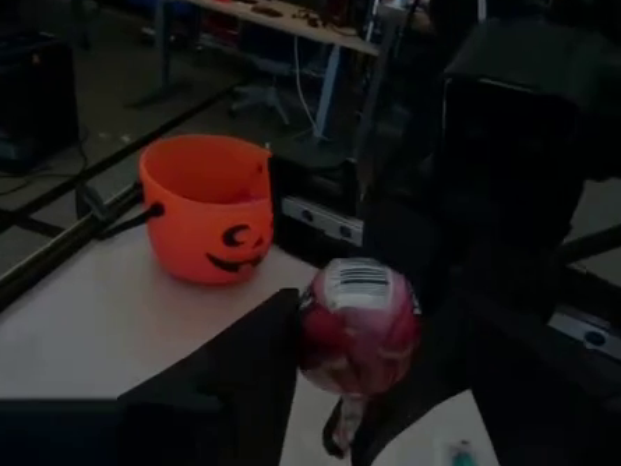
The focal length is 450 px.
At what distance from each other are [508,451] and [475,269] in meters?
0.074

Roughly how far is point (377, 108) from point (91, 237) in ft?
7.323

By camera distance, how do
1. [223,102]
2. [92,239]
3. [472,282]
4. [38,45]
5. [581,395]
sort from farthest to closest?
[223,102] > [38,45] > [92,239] > [472,282] > [581,395]

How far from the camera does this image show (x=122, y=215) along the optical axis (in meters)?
0.650

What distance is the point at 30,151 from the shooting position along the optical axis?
2206 millimetres

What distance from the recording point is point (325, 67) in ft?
9.569

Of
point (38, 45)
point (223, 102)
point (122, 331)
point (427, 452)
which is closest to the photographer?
point (427, 452)

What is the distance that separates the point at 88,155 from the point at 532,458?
267.5 centimetres

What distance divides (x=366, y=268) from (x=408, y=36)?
2522 mm

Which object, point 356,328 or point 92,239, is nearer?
point 356,328

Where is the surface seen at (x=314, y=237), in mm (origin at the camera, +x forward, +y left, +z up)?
(220, -2, -2)

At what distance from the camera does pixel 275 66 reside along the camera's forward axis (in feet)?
10.187

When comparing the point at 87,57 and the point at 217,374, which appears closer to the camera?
the point at 217,374

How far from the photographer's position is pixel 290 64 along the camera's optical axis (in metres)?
2.997

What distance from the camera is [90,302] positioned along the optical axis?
51.6cm

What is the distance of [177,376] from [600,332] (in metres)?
0.144

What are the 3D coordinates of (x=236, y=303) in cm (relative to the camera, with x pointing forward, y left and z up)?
(55.5, 8.9, -8.5)

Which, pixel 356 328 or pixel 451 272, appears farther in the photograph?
pixel 451 272

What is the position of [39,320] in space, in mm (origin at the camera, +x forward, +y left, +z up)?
(485, 279, -90)

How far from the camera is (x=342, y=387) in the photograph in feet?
0.322

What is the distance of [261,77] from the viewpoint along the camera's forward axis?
3.664 metres

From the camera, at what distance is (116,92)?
316.7cm

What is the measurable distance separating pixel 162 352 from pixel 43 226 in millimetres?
1709
